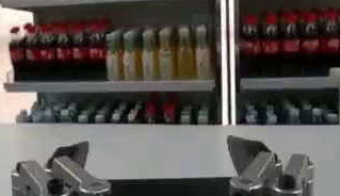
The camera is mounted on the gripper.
Query: distance camera the spot at pixel x=337, y=90
Result: 4.8 ft or so.
Query: distance camera the spot at pixel x=264, y=86
Result: 4.3 ft or so.
Query: distance camera the spot at pixel x=37, y=38
Result: 4.8 ft or so.
Query: distance camera the spot at pixel x=262, y=119
Result: 4.7 ft or so.
Query: distance camera the spot at pixel x=129, y=147
Result: 1.8 ft or so.
Query: distance camera the spot at pixel x=303, y=92
Result: 5.0 ft or so.
Query: Looking at this photo, what's the depth of the spot at pixel x=47, y=71?
Result: Approximately 4.9 ft.
